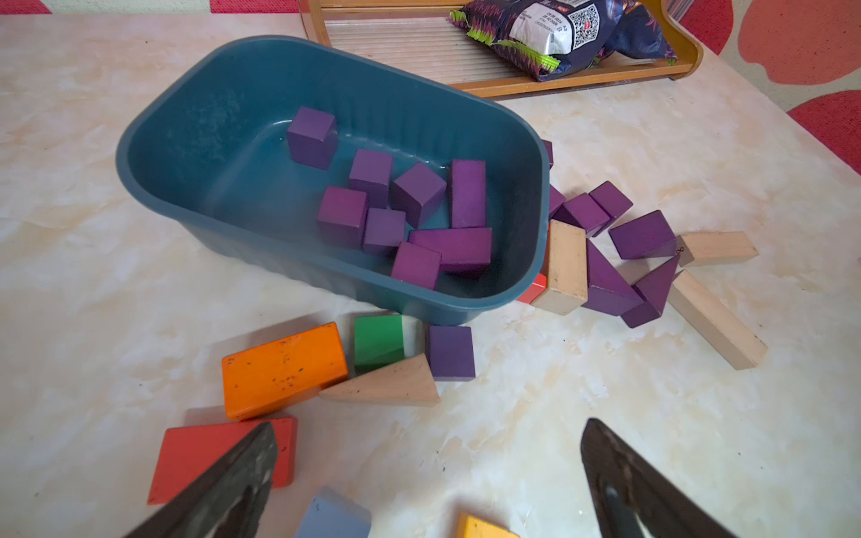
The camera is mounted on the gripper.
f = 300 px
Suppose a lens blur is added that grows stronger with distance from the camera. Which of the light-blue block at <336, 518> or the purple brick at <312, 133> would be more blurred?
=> the purple brick
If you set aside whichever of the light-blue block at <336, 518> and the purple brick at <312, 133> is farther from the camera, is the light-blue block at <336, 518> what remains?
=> yes
